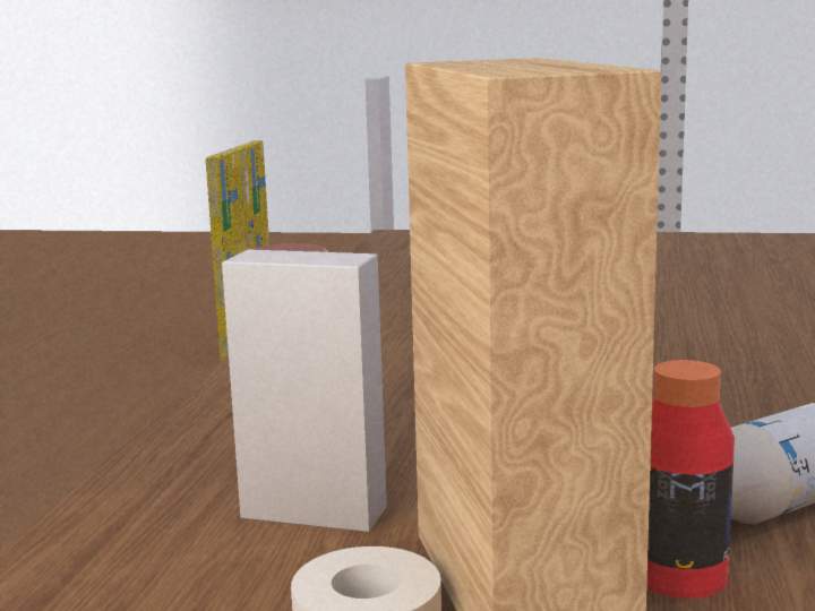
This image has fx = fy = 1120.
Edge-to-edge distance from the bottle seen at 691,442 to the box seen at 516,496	25 millimeters
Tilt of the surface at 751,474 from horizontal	64°
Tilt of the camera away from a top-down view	75°
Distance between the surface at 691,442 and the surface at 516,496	108 millimeters
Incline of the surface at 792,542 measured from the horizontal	0°
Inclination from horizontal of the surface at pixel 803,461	64°
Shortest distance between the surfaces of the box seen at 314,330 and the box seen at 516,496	28 millimeters
